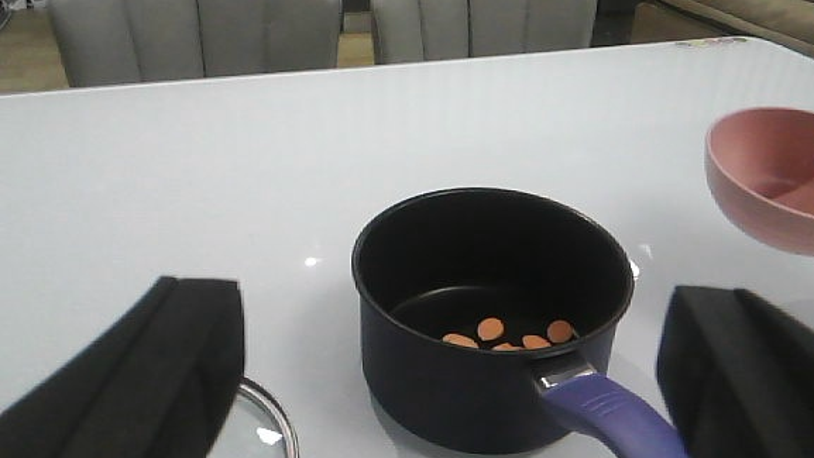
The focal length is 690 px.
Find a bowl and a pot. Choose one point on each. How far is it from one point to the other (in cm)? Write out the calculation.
Bowl: pixel (772, 185), depth ≈ 51.4 cm
Pot: pixel (453, 260), depth ≈ 51.0 cm
Difference in the image plane ≈ 24.2 cm
Depth difference = 51.4 - 51.0 = 0.4 cm
Total distance = √(difference in the image plane² + depth difference²) = √(24.2² + 0.4²) = 24.2 cm
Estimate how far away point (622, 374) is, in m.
0.456
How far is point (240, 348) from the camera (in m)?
0.103
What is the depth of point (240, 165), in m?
0.686
